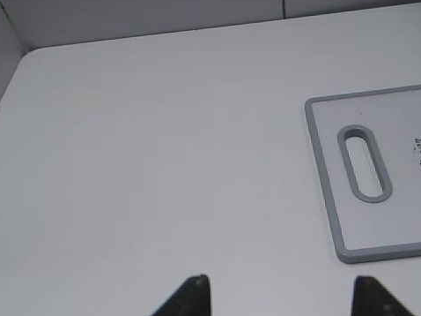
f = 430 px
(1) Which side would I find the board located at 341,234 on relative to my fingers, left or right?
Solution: Right
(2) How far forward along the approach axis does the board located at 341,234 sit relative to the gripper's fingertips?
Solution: 10.1 inches
